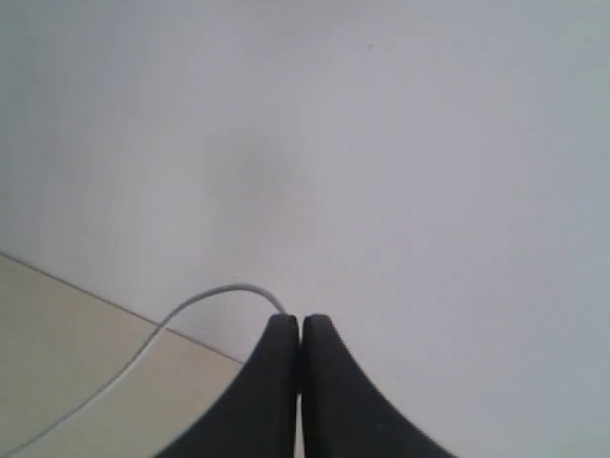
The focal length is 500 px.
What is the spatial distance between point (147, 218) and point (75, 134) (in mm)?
141

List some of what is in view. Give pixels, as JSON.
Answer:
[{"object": "cable", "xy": [218, 291]}]

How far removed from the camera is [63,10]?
54.8cm

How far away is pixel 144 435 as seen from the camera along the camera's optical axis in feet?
2.228

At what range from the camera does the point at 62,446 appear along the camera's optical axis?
639 mm

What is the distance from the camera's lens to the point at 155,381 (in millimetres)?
742

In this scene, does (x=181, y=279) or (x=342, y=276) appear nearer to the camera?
(x=342, y=276)

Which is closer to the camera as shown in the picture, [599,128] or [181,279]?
[599,128]

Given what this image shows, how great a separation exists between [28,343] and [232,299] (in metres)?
0.302

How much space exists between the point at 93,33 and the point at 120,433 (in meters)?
0.501

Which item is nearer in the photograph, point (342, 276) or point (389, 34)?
point (389, 34)

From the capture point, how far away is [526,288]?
561 millimetres

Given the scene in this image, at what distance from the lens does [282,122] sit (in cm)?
53.9

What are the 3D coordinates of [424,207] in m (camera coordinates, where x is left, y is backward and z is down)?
(-0.129, -0.543, -0.023)

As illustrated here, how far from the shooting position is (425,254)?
0.575 metres

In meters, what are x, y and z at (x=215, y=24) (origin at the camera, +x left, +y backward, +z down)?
(0.091, -0.504, -0.208)

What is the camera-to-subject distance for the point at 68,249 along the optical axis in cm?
77.2

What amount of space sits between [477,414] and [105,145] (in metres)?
0.608
